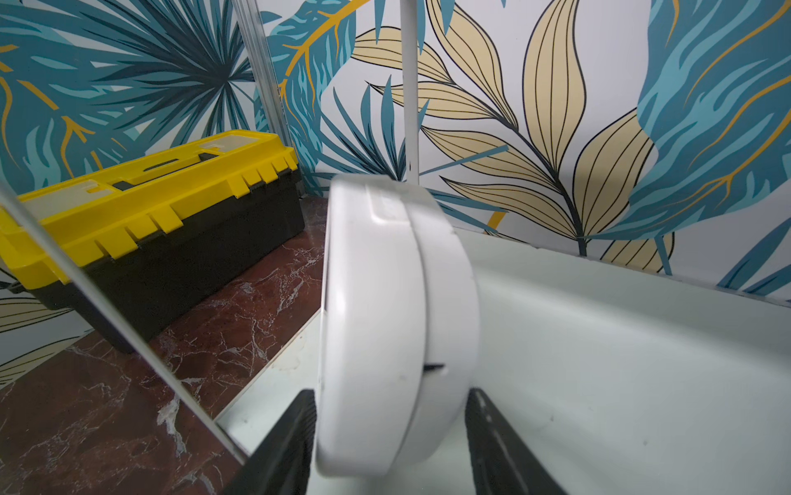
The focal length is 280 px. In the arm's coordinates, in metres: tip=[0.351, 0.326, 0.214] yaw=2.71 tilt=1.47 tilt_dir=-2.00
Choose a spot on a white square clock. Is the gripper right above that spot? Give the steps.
White square clock: pixel (398, 308)
Spot straight below the gripper: (390, 402)
Offset right in the image: about 0.005 m
Offset up in the image: about -0.002 m
Image right, in the arm's axes = (cos(yaw), sin(yaw)) = (cos(2.71), sin(2.71)) = (-0.908, 0.418)
Image up, in the arm's axes = (-sin(yaw), cos(yaw)) = (-0.418, -0.908)
Move = offset right * image right + offset up * image up = 0.005 * (-0.908, 0.418) + (-0.002) * (-0.418, -0.908) = (-0.004, 0.004) m
Goal = tip + move = (0.351, 0.326) + (-0.004, 0.004) = (0.347, 0.330) m
Length of the move = sqrt((-0.004)^2 + 0.004^2) = 0.006 m
Lined up (within 0.02 m)? 0.006 < 0.02, so yes
